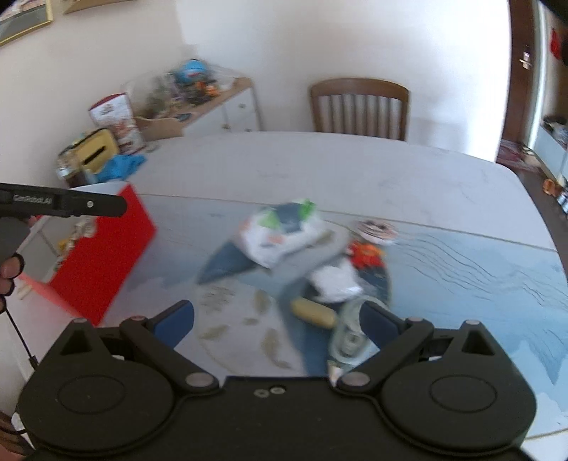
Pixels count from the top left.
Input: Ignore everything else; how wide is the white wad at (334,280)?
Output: 0.051 m
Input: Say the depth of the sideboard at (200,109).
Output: 0.939 m
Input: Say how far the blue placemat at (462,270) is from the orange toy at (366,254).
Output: 0.136 m
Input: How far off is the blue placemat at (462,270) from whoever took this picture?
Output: 0.283 m
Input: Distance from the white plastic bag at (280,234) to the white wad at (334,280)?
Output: 0.090 m
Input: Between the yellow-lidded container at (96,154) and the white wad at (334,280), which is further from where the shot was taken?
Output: the yellow-lidded container
